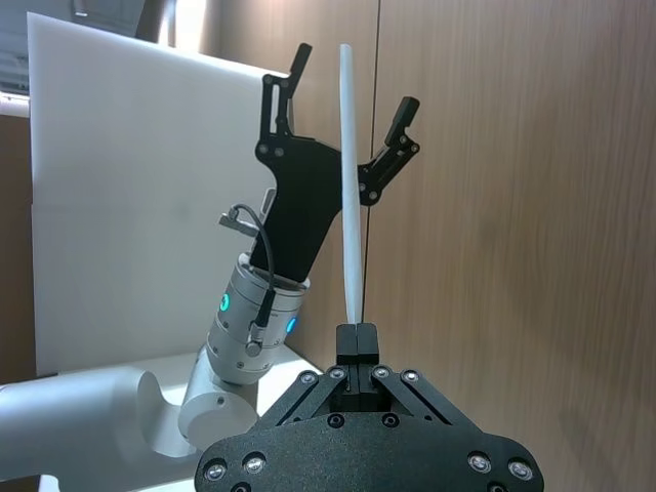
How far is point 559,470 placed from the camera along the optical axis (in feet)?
1.482

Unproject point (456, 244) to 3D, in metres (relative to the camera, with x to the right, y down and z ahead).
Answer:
(0.180, -0.002, 0.571)

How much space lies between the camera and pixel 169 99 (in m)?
0.888

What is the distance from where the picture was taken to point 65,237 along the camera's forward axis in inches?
32.44

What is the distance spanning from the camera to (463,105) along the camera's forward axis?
55.4cm

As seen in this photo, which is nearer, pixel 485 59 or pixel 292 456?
pixel 292 456

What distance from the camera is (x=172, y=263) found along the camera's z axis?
3.073ft

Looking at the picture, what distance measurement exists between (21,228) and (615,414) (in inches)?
40.82

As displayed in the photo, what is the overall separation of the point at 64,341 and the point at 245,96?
68.1 centimetres

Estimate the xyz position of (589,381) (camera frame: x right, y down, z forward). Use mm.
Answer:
(273, 143, 419)

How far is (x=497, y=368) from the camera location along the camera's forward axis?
0.517m

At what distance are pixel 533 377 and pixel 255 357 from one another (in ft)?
1.167

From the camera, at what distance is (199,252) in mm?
964

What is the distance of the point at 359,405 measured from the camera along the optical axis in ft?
0.475

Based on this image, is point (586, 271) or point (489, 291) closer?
point (586, 271)

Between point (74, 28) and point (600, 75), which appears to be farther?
point (74, 28)

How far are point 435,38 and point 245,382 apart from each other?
0.550 m

